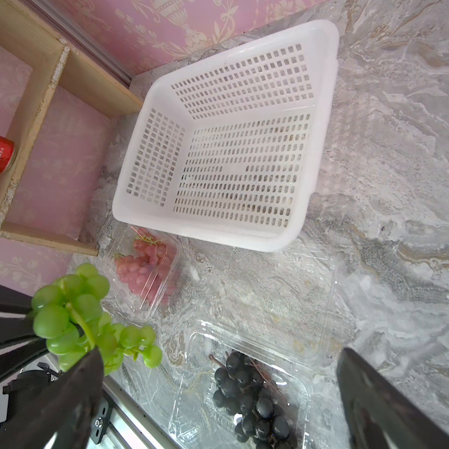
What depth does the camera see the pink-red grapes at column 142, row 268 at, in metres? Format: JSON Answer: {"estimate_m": 0.44}
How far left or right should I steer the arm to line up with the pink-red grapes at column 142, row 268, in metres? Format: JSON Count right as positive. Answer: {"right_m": -0.13}
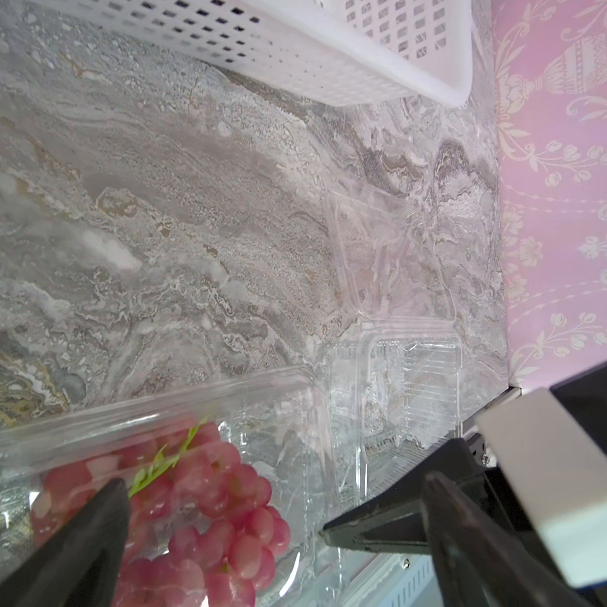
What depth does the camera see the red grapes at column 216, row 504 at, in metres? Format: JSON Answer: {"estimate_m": 0.18}
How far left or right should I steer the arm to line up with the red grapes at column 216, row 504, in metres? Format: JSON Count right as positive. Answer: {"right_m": -0.03}
